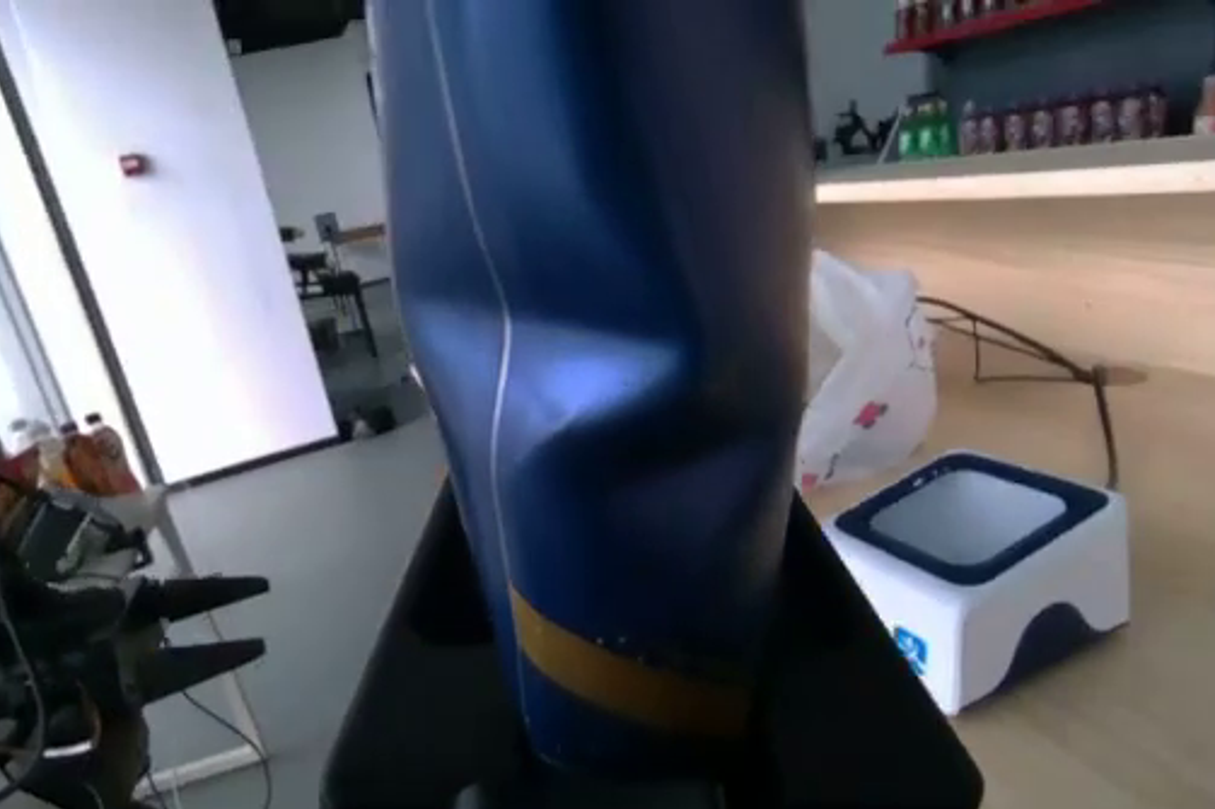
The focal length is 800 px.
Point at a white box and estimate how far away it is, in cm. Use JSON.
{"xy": [981, 551], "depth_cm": 37.0}
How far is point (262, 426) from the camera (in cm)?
360.2
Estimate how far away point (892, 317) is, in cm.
63.1
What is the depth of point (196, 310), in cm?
343.2
